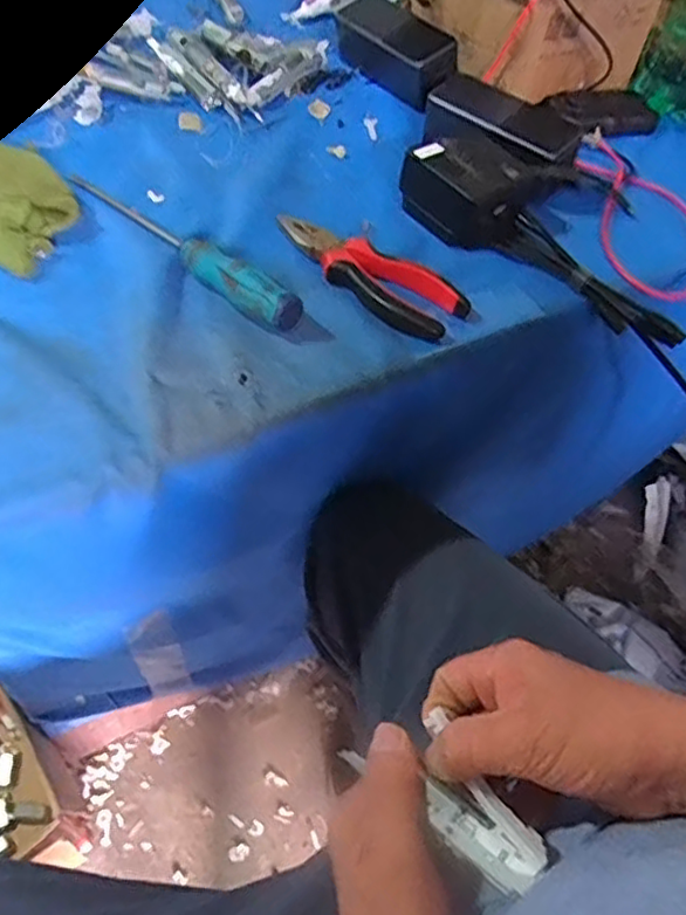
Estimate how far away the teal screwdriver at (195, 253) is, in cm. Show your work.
Edges: (75, 176), (298, 324)
Actual size across the view ≈ 19.2 cm
Size in the image = √((298 - 75)² + (324 - 176)²) = 268 px
Focal length ≈ 720 px
Distance = focal length · actual size / size in the image = 720 · 19.2 / 268 = 51.6 cm
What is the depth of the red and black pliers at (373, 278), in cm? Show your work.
Edges: (277, 221), (469, 316)
Actual size across the view ≈ 15.6 cm
Size in the image = √((469 - 277)² + (316 - 221)²) = 214 px
Distance = focal length · actual size / size in the image = 720 · 15.6 / 214 = 52.5 cm
